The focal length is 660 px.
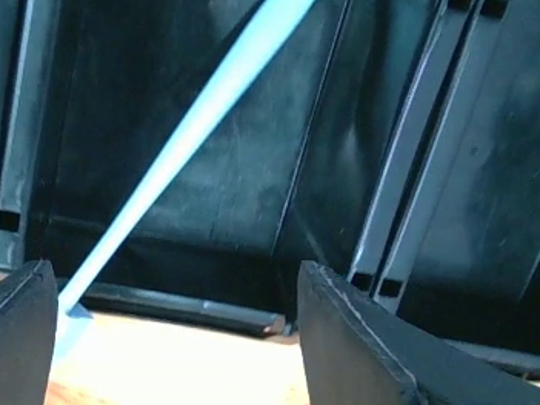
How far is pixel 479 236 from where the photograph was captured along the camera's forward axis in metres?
0.31

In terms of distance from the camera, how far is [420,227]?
0.697 feet

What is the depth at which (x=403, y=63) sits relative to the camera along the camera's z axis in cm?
20.6

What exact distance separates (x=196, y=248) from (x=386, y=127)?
0.358 ft

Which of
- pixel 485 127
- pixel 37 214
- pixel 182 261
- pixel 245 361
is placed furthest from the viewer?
pixel 245 361

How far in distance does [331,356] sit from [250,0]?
0.560 feet

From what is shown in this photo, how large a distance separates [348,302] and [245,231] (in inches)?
6.77

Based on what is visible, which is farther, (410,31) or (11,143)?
(410,31)

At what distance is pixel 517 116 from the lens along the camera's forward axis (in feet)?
0.95

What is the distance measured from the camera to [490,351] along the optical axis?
0.28 m

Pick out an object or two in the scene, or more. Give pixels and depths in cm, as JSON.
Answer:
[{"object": "toothbrush", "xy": [211, 107], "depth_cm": 23.2}, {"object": "organizer", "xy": [6, 60], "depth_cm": 17.2}]

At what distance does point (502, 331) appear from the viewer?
29.2cm

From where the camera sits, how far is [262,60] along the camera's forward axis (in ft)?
0.79

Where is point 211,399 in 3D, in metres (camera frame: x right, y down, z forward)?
(-0.029, 0.096, 0.321)

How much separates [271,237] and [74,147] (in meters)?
0.09

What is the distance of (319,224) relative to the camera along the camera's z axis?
252mm

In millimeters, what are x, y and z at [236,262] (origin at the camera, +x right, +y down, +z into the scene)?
(-15, 25, 279)

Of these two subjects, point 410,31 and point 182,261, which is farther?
point 182,261
